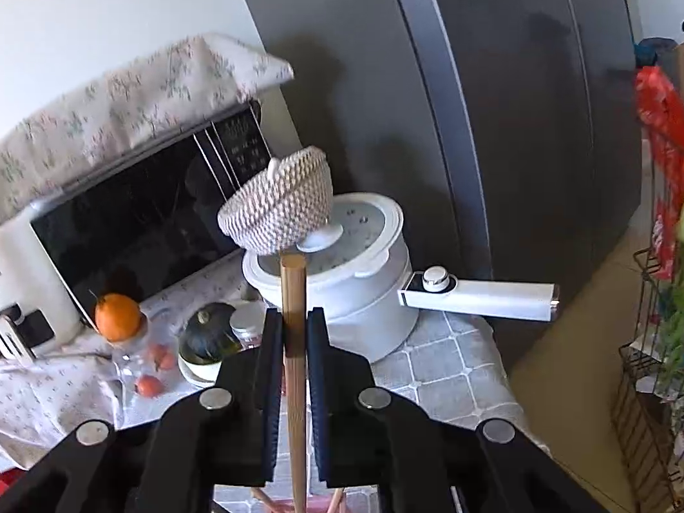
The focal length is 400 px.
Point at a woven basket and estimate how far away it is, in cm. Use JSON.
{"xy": [286, 200], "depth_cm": 49.9}
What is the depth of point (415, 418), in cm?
6.8
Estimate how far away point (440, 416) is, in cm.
43.2
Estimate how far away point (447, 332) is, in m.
0.547
